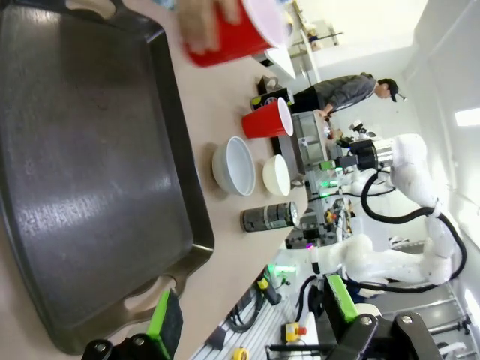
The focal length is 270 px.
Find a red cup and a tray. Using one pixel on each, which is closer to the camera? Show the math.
Red cup: at (271, 121), depth ≈ 57.8 cm
Tray: at (106, 215), depth ≈ 28.9 cm
Depths: 28.9 < 57.8
Closer: tray
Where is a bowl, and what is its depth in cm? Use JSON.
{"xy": [223, 165], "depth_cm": 45.7}
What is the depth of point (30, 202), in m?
0.206
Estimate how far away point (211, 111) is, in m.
0.526
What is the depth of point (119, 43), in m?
0.337
